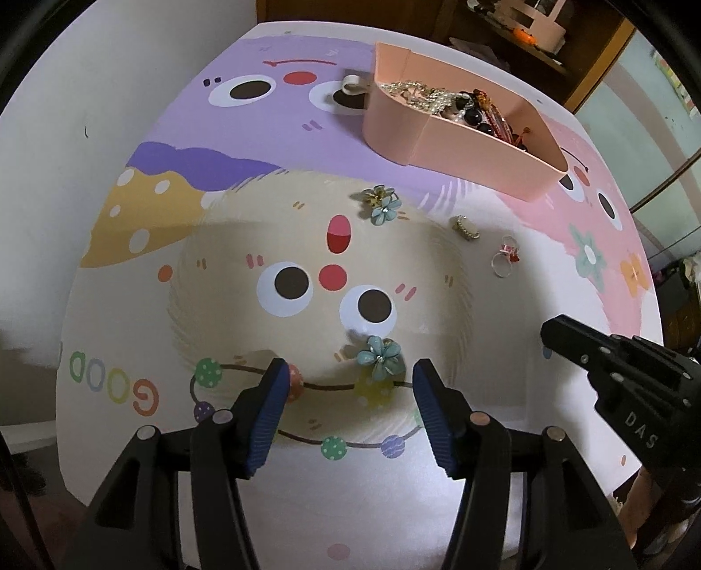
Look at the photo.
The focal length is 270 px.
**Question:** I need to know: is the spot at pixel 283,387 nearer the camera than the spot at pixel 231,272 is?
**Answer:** Yep.

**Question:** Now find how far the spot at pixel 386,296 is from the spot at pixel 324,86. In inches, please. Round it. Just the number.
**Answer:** 8

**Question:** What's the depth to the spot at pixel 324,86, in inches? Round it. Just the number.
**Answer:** 8

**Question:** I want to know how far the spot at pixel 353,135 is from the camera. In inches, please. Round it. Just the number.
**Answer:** 7

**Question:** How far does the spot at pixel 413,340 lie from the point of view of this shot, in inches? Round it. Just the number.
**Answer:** 6

